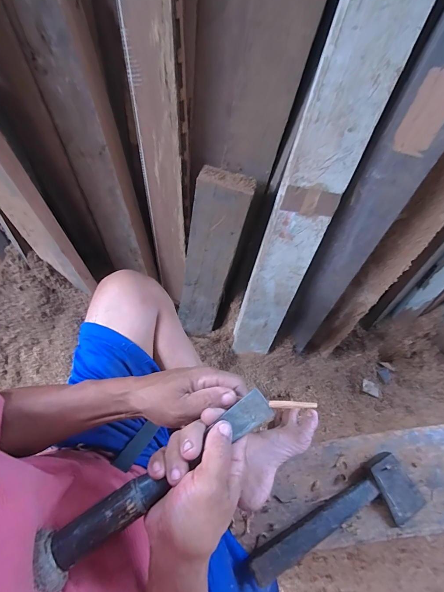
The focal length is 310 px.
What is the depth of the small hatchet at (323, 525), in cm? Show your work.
Opposite edges: (260, 587), (407, 475)
Real span ≈ 32.6 cm
Apparent span = sqrt((407 - 260)^2 + (587 - 475)^2) = 185 px
Distance from the camera = focal length * real span / apparent span = 310 * 32.6 / 185 = 54.6 cm
